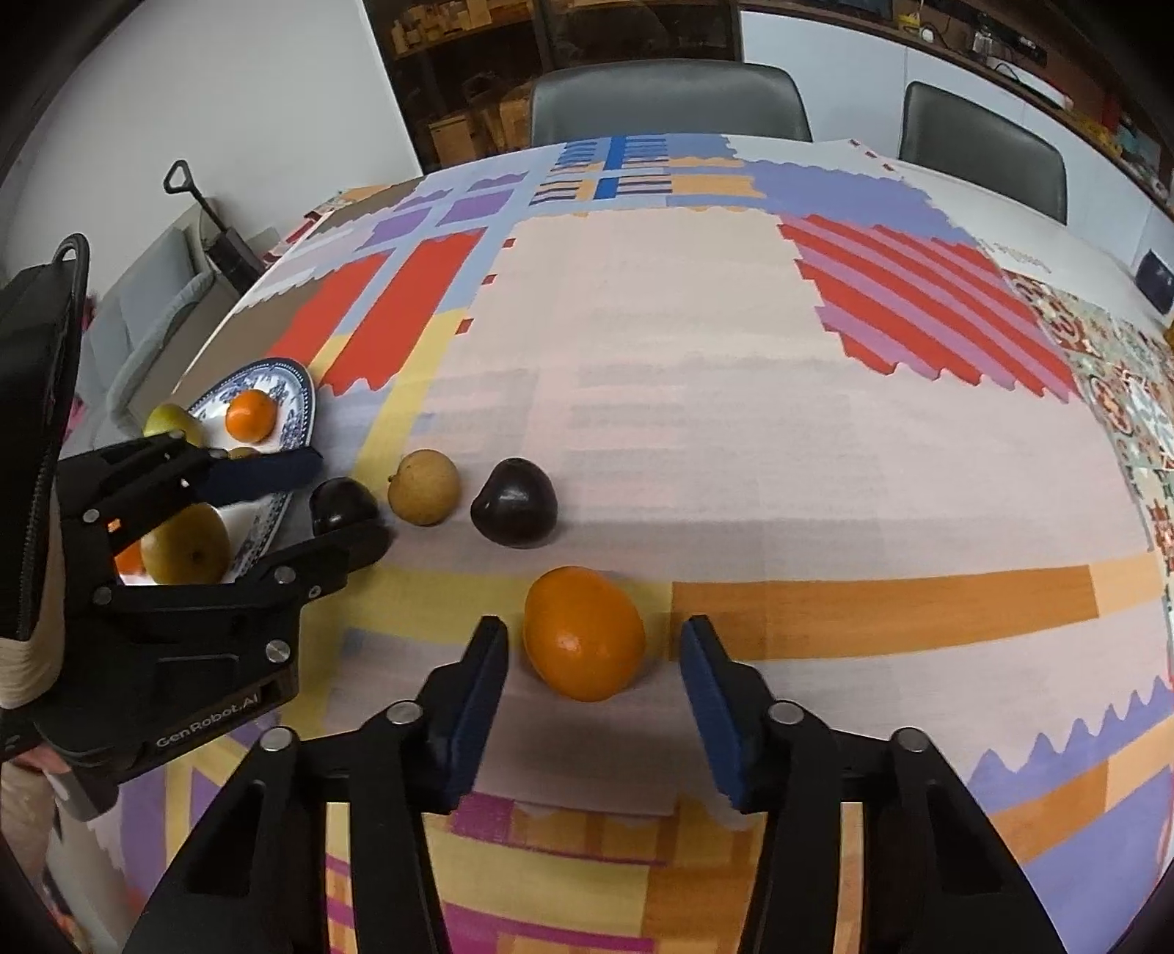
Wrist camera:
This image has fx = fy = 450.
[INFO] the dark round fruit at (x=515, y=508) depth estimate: 14 cm
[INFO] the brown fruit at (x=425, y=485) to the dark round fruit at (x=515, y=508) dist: 3 cm
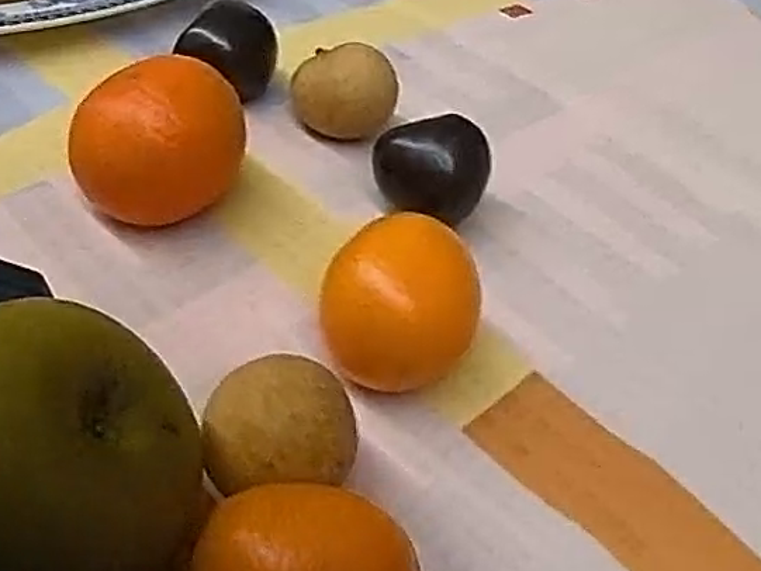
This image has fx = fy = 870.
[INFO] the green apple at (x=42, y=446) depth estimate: 11 cm
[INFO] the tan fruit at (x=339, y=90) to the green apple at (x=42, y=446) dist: 14 cm
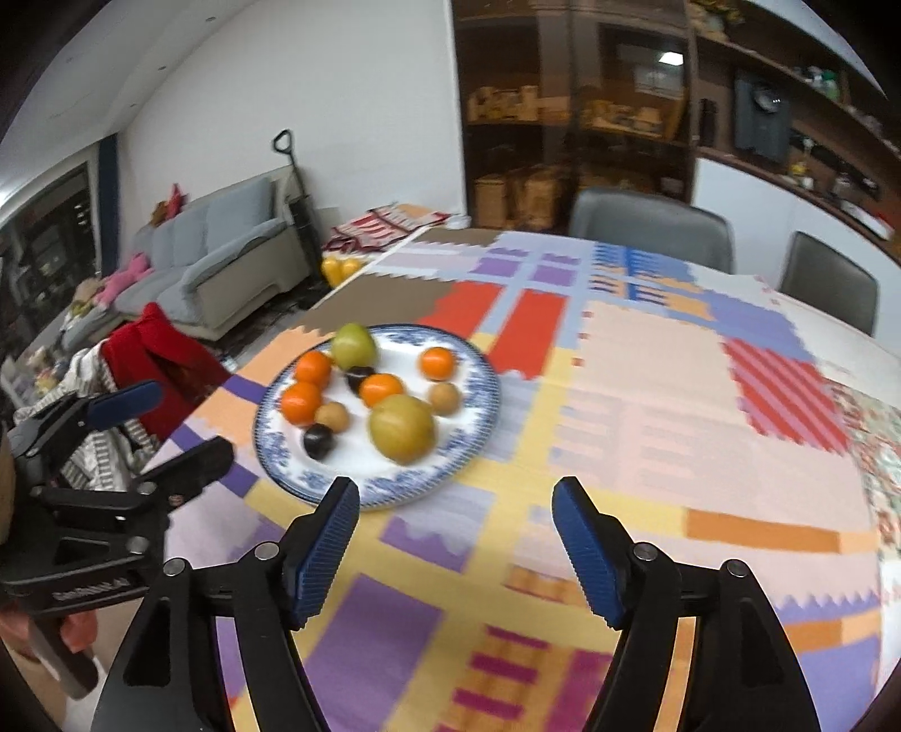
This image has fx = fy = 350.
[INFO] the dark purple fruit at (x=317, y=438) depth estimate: 25 cm
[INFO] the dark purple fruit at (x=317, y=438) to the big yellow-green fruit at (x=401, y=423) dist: 7 cm
